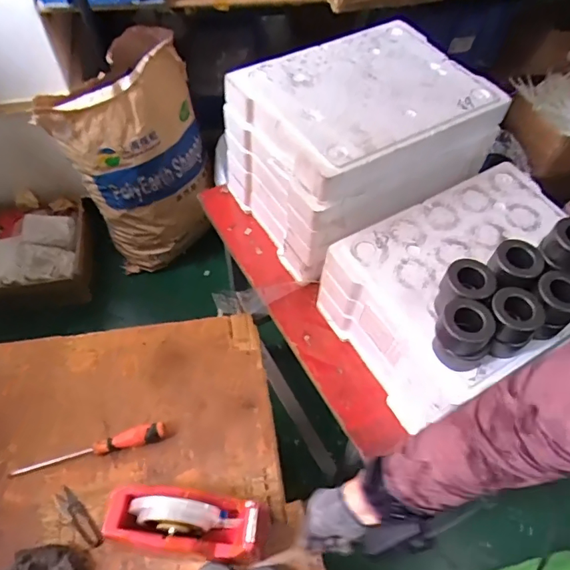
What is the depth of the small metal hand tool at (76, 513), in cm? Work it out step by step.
Edge pixels: (59, 493), (101, 544)
Actual size parallel to the image plane ~ 9.3 cm
Apparent size = sqrt((101 - 59)**2 + (544 - 493)**2) = 66 px
Focal length ~ 480 px
Depth = focal length * actual size / apparent size = 480 * 9.3 / 66 = 67.6 cm
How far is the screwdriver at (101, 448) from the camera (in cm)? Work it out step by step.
Edge pixels: (10, 472), (166, 434)
Actual size parallel to the image plane ~ 23.7 cm
Apparent size = sqrt((166 - 10)**2 + (472 - 434)**2) = 161 px
Depth = focal length * actual size / apparent size = 480 * 23.7 / 161 = 70.7 cm
